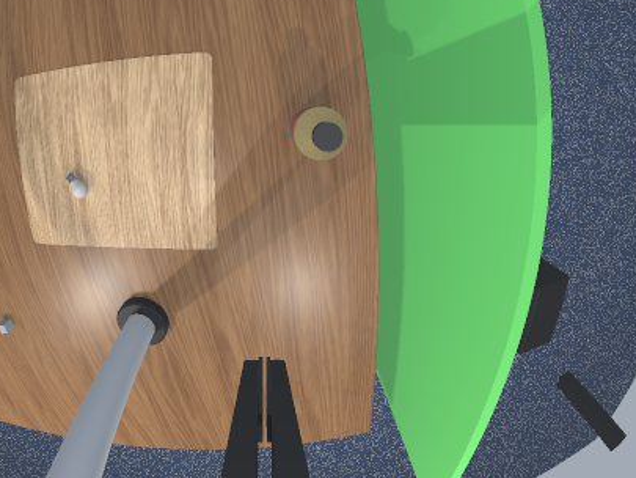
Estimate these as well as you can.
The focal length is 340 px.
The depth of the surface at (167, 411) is 60.8 centimetres.
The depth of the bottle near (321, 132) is 32.0 centimetres.
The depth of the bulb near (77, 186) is 39.3 centimetres.
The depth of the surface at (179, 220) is 45.9 centimetres.
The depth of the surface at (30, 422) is 60.2 centimetres.
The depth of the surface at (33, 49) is 31.9 centimetres.
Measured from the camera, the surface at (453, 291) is 43.6 centimetres away.
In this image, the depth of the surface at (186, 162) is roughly 43.0 centimetres.
